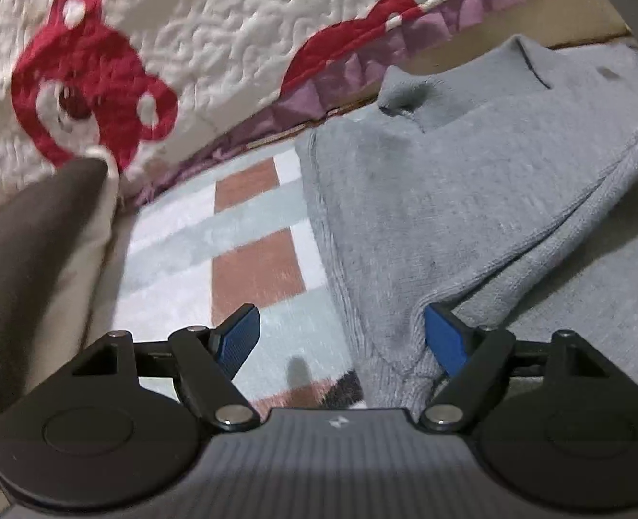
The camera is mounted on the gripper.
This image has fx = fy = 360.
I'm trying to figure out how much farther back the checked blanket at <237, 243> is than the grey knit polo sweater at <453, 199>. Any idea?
Around 9.5 centimetres.
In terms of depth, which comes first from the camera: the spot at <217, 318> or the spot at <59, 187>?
The spot at <217, 318>.
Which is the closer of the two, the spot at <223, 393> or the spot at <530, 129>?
The spot at <223, 393>.
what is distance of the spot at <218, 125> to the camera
Around 38.1 centimetres.
